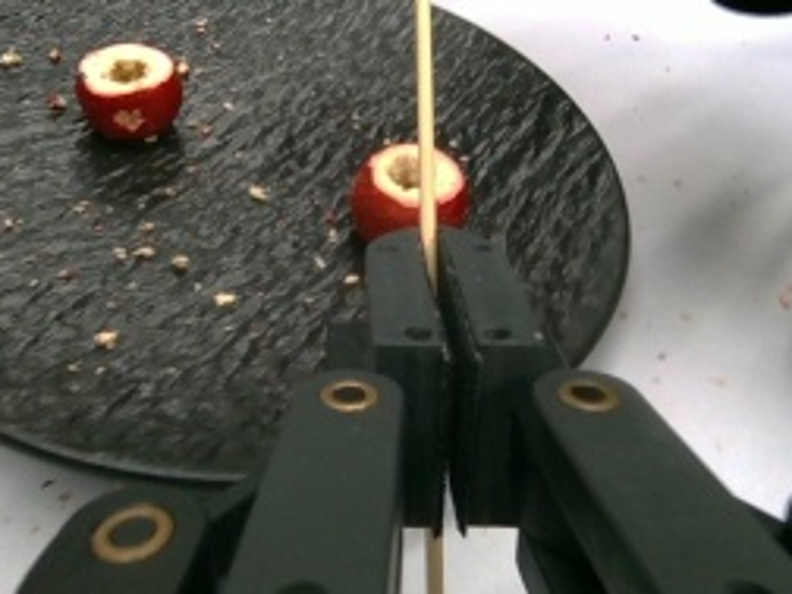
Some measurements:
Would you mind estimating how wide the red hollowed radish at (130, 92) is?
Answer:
The red hollowed radish at (130, 92): about 1.1 inches.
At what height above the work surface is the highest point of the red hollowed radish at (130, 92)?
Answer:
It reaches 1.1 inches.
